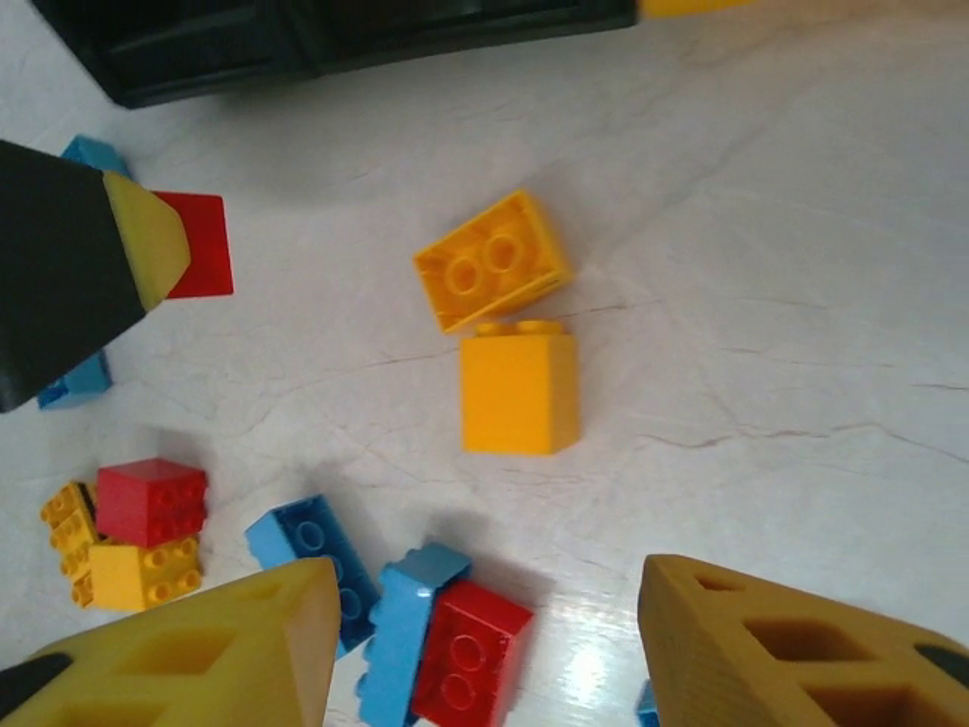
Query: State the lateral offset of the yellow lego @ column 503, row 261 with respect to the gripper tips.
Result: 7 mm right.
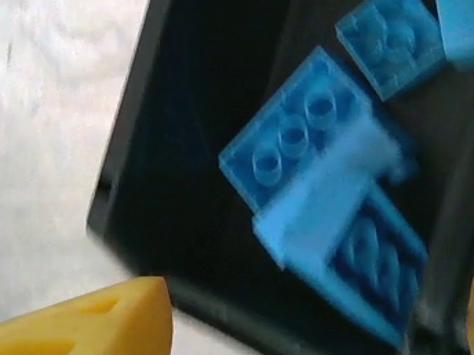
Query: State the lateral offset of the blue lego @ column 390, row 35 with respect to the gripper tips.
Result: 29 mm right.
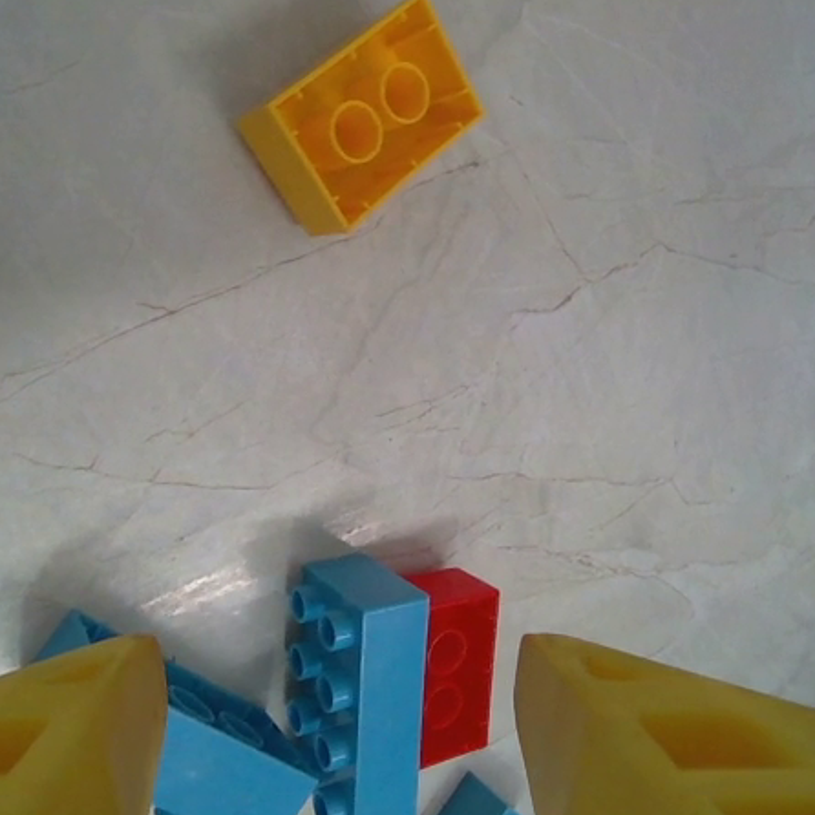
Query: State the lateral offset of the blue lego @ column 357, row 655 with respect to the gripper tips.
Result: 5 mm right.
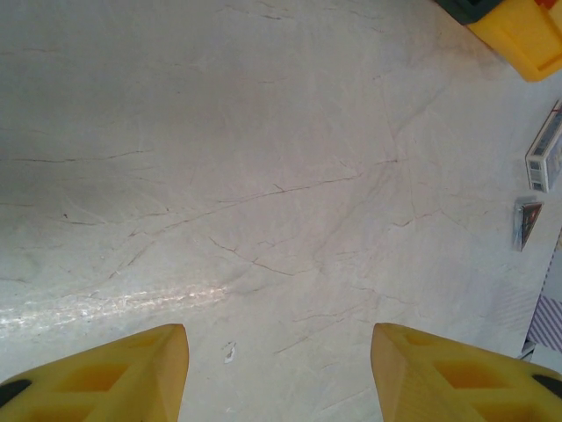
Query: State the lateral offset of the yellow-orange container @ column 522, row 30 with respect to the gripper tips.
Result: 152 mm right.
